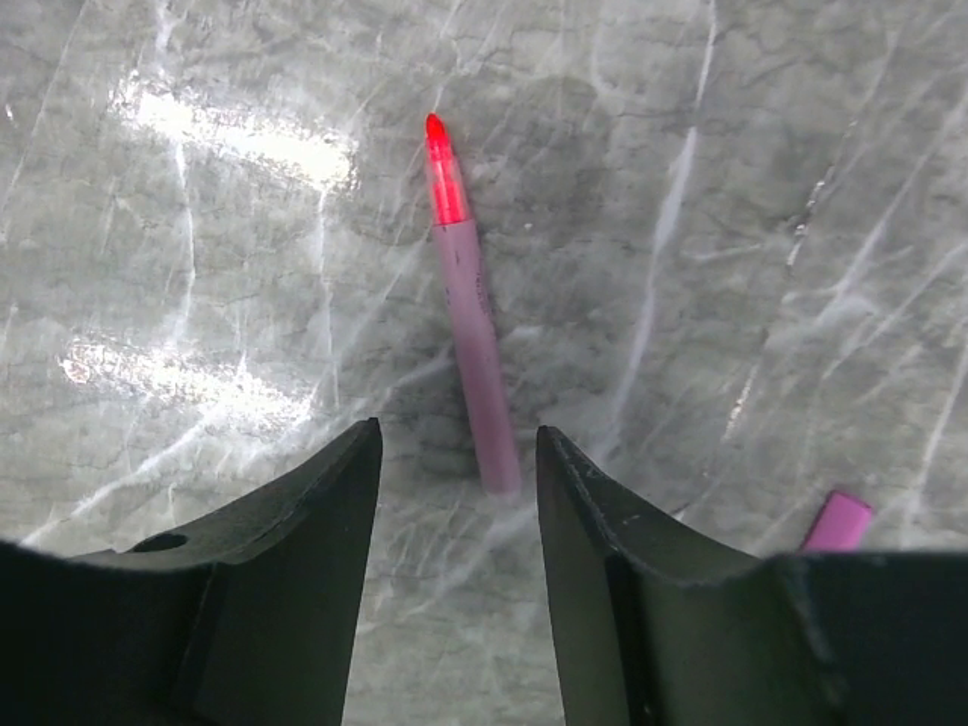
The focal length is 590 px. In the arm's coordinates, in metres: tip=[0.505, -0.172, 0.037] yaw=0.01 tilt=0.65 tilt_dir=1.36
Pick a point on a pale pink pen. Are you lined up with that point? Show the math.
Pale pink pen: pixel (841, 522)
Spot straight below the gripper: (450, 411)
Gap right in the picture ≈ 0.126 m
Gap up in the picture ≈ -0.041 m
Picture right, in the arm's axes = (cos(yaw), sin(yaw)) = (cos(0.01), sin(0.01)) = (1.000, 0.010)
Picture up, in the arm's axes = (-sin(yaw), cos(yaw)) = (-0.010, 1.000)
Move = gap right × picture right + gap up × picture up = 0.126 × (1.000, 0.010) + (-0.041) × (-0.010, 1.000) = (0.126, -0.040) m
Goal = tip + move = (0.505, -0.172) + (0.126, -0.040) = (0.631, -0.212) m
Length of the move = √(0.126² + (-0.040)²) = 0.132 m
Lined up (within 0.02 m)? 0.132 ≥ 0.02, so no
